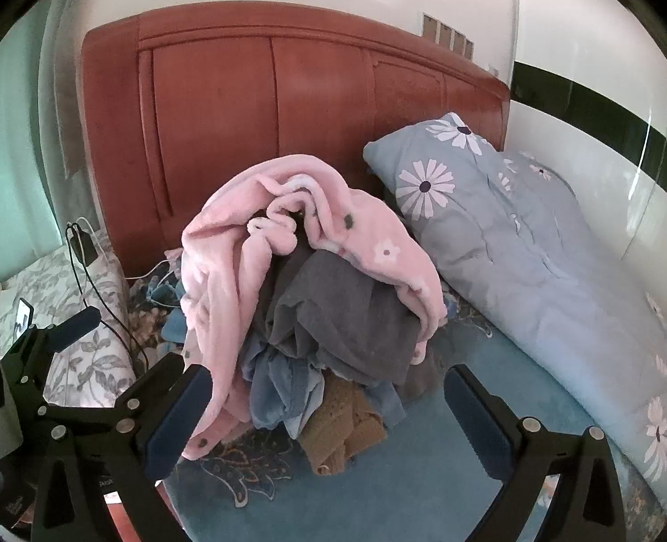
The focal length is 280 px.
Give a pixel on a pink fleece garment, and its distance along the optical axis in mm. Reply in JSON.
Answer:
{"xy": [221, 284], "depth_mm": 250}

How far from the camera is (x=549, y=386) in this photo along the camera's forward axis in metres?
0.387

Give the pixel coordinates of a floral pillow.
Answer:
(83, 351)

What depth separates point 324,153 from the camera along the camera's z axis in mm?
657

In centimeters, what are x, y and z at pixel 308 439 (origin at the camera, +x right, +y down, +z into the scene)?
(-2.8, 19.4, 27.3)

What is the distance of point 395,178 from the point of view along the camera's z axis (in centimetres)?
60.1

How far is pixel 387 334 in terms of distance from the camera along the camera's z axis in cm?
29.0

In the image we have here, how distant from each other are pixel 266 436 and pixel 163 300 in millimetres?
334

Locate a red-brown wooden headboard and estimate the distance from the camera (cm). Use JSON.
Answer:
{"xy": [284, 115], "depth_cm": 54.8}

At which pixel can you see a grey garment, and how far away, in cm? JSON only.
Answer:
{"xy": [342, 320], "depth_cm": 25.9}

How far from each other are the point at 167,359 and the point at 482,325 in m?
0.564

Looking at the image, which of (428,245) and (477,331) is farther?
(428,245)

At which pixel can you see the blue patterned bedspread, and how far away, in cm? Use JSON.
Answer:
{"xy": [418, 472], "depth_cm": 28.5}

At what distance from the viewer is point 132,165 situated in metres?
0.421

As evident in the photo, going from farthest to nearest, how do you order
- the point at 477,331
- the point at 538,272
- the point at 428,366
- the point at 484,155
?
the point at 484,155 → the point at 538,272 → the point at 477,331 → the point at 428,366

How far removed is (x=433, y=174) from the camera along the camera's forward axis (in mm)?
587

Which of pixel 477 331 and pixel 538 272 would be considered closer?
pixel 477 331

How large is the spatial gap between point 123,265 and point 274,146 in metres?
0.452

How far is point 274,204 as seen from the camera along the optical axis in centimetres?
26.2

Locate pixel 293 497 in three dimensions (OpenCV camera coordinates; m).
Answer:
(-0.048, 0.278, 0.251)

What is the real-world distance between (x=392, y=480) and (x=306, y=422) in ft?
0.484

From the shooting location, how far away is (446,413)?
36.1 cm
